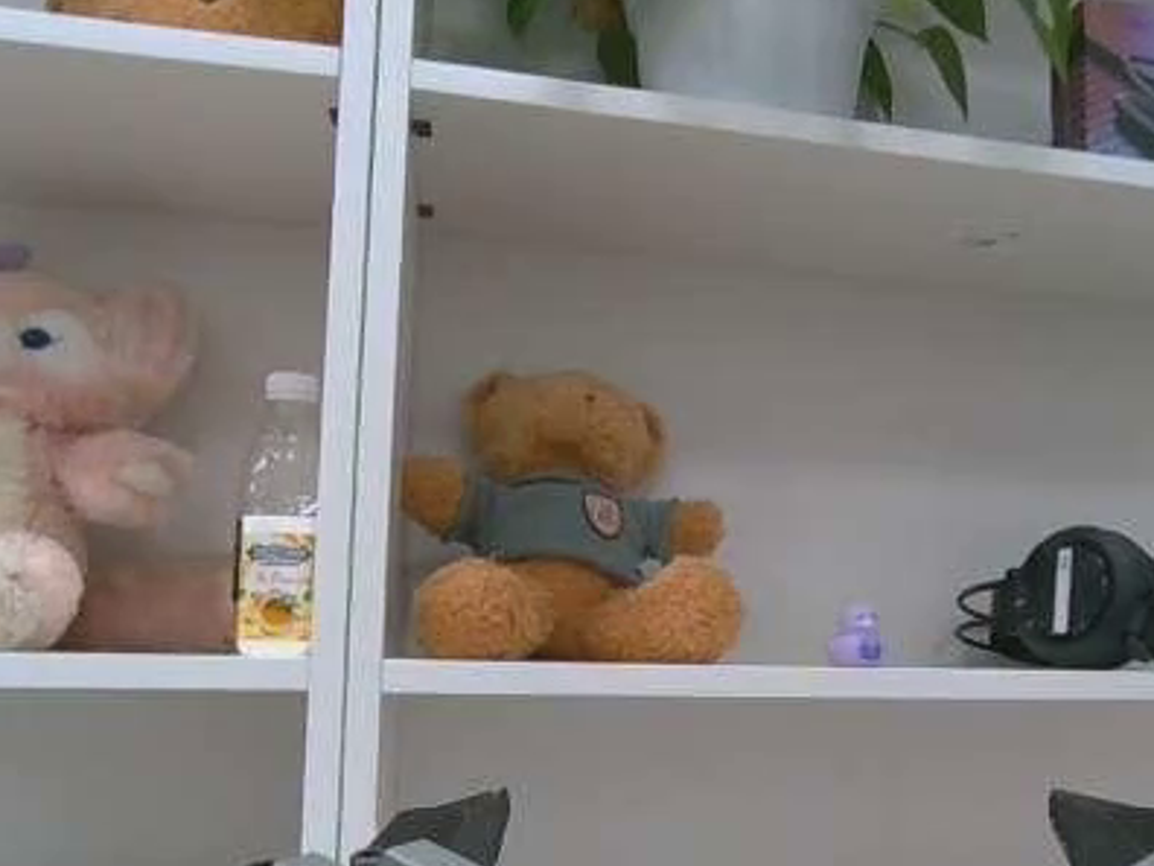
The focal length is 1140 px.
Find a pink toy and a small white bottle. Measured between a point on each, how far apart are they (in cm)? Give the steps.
Pink toy: pixel (24, 380), depth ~ 70.4 cm
Small white bottle: pixel (278, 529), depth ~ 64.5 cm
Offset across the image ~ 20.5 cm
Depth offset = 70.4 - 64.5 = 5.9 cm
Straight-line distance = sqrt(offset across the image**2 + depth offset**2) = sqrt(20.5**2 + 5.9**2) = 21.3 cm
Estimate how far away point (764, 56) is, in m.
0.72
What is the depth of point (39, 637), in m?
0.61
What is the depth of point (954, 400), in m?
0.97
